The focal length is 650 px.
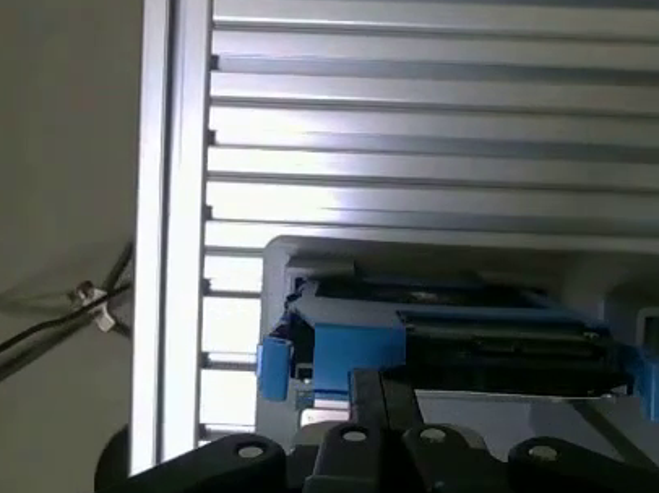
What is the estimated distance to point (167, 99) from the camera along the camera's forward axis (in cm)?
34.4

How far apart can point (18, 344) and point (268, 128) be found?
100.0 centimetres

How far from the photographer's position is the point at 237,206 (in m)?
0.347

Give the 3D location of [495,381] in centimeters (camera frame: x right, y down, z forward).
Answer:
(4.9, 4.0, 19.4)

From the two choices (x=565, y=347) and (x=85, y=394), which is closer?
(x=565, y=347)

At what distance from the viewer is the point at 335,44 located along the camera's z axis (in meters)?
0.338

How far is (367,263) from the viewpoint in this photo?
0.344 m

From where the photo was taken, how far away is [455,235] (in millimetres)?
343

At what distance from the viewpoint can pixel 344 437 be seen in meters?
0.122

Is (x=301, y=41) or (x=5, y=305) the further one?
(x=5, y=305)

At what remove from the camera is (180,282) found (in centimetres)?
34.8

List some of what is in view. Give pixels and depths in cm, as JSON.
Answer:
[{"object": "disk", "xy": [458, 344], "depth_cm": 19.8}]

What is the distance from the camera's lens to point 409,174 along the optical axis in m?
0.342

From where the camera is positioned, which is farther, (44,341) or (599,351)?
(44,341)

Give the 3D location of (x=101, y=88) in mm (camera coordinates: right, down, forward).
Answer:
(-407, -283, 1127)

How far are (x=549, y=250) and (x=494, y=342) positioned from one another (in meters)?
0.165

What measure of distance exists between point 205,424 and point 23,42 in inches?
39.98

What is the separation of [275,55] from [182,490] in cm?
27.7
